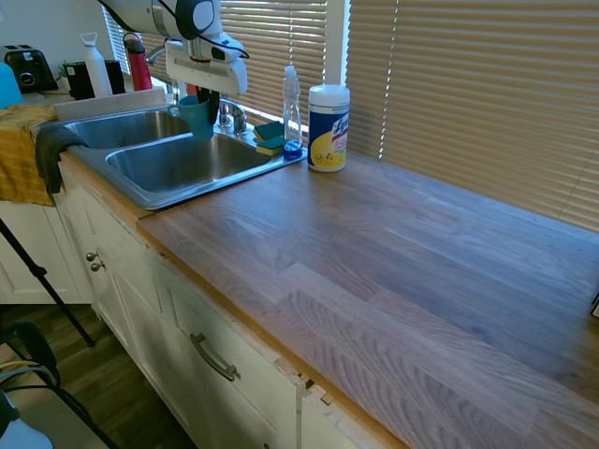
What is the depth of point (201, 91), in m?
0.872
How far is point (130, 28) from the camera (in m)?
0.698
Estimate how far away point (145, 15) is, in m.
0.658
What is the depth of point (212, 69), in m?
0.817
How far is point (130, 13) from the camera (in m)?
0.663
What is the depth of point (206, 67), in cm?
82.1
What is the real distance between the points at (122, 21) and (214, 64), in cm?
18.6
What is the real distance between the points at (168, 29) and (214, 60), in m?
0.132
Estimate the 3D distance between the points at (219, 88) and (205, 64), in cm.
5.7
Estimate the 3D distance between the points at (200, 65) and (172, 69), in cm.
8.3
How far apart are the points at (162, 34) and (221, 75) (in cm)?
15.4
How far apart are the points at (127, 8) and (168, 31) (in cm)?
7.6
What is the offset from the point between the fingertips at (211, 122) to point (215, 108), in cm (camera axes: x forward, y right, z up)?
-3.1, 1.7, 2.3
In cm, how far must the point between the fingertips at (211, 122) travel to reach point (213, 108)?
5.0
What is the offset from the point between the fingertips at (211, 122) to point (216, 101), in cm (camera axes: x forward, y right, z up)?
-4.4, 2.2, 3.7
